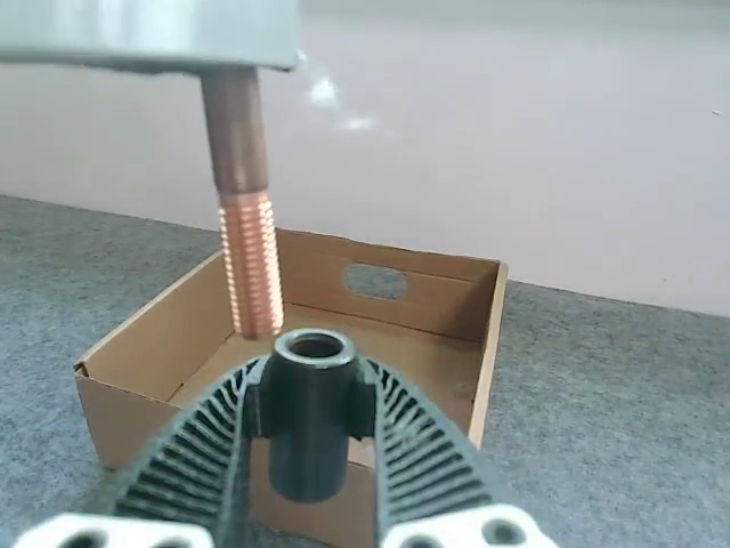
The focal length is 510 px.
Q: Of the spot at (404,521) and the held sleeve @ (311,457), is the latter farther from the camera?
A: Yes.
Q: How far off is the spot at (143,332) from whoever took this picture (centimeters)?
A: 27 cm, roughly.
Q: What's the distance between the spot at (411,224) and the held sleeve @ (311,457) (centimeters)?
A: That's roughly 37 cm.
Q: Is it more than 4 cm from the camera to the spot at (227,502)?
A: Yes.
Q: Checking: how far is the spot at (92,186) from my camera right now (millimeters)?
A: Roughly 572 mm from the viewpoint.
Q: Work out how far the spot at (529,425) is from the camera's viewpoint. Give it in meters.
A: Looks like 0.31 m.
